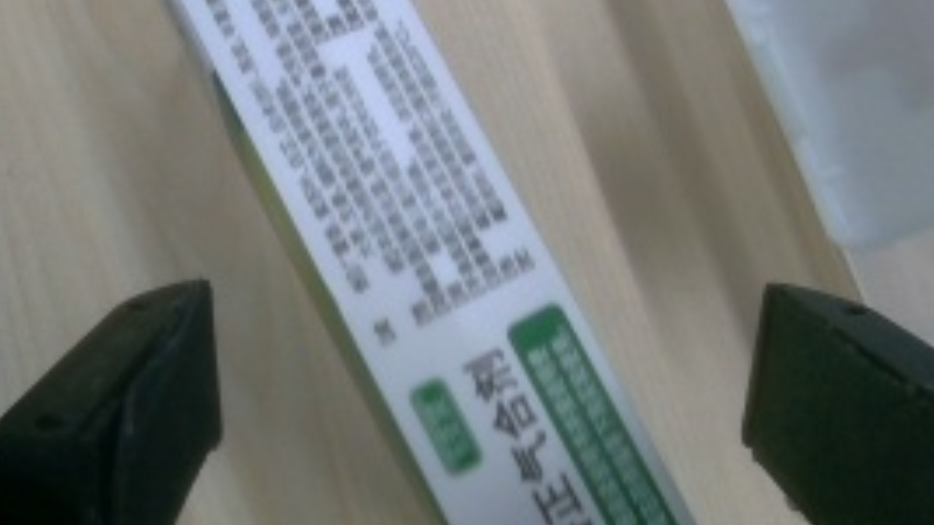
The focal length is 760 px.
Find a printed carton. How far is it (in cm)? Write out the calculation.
Location: (372, 131)
Edge pixels: (326, 289), (512, 191)
Size in pixels = sqrt((512 - 326)**2 + (289 - 191)**2) = 210 px
Physical size ~ 2.6 cm
Distance from the camera = focal length * physical size / size in pixels = 760 * 2.6 / 210 = 9.4 cm
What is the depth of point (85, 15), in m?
0.191
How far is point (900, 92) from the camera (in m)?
0.135
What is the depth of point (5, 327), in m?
0.177
